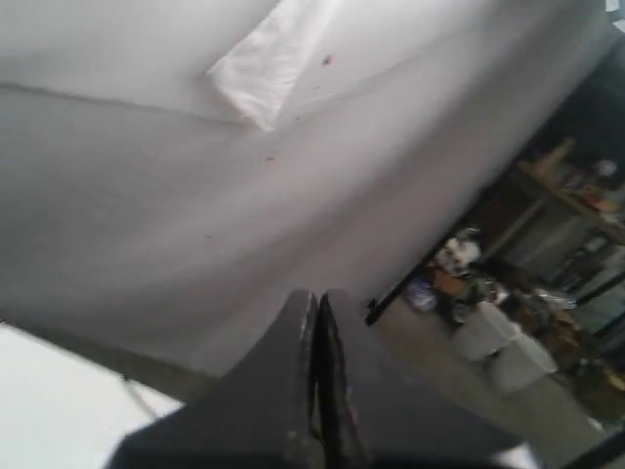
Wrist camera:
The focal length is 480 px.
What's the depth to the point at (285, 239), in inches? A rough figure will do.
45 in

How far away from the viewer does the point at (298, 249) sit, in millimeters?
1163 mm

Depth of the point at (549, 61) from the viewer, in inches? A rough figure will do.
36 in

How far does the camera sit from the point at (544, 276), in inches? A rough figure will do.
107 in

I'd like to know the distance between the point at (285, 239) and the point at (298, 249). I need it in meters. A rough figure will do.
0.04 m

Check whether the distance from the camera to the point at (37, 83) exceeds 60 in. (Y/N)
N

